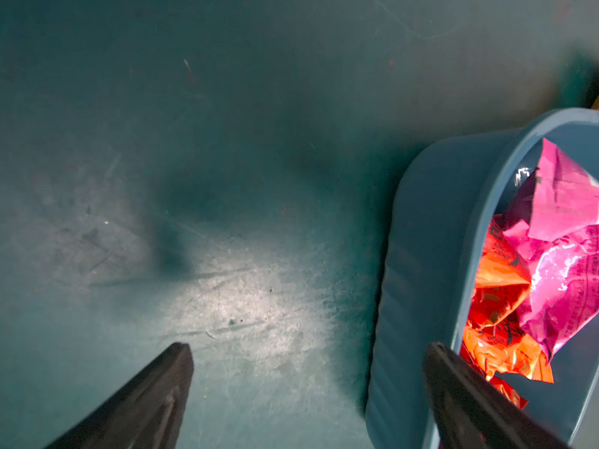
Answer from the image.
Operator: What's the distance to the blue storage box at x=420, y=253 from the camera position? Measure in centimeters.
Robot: Looks like 12.1 centimeters.
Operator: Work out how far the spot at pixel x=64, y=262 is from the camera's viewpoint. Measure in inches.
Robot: About 4.2 inches.
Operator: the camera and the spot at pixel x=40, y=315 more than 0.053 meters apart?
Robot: Yes.
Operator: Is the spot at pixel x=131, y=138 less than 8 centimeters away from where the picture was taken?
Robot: No.
